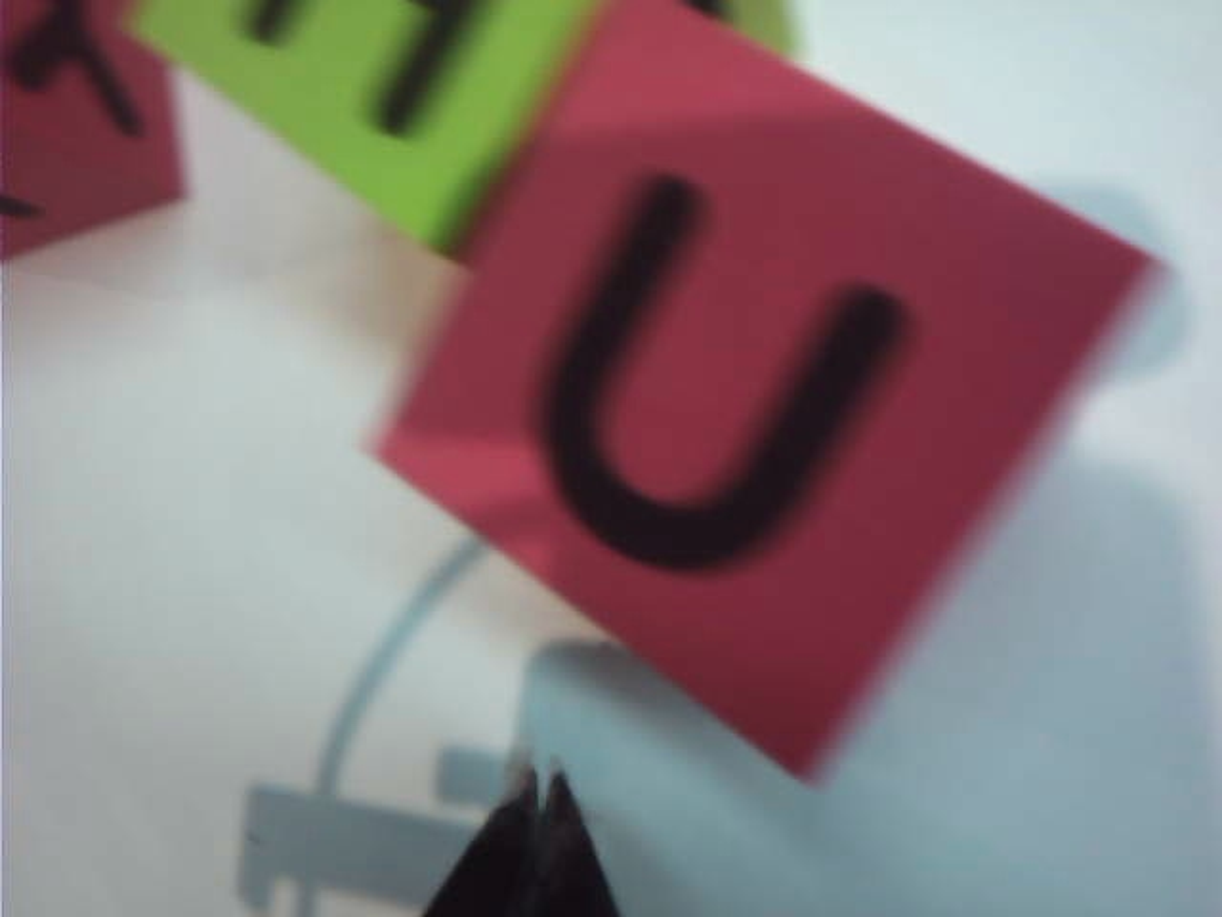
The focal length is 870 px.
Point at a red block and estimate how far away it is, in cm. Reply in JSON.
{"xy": [760, 339], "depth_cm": 7.4}
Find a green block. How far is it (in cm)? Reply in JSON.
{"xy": [409, 100], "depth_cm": 8.9}
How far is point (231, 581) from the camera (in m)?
0.155
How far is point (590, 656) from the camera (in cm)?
13.3
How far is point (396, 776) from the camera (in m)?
0.143
